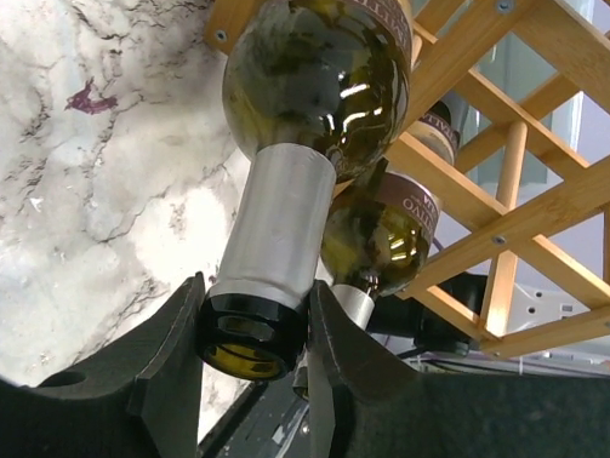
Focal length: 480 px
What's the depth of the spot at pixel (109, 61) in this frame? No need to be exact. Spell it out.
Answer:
twenty-one centimetres
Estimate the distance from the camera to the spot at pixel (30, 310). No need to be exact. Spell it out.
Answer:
eighteen centimetres
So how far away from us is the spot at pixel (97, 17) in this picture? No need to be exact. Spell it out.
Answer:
twenty centimetres
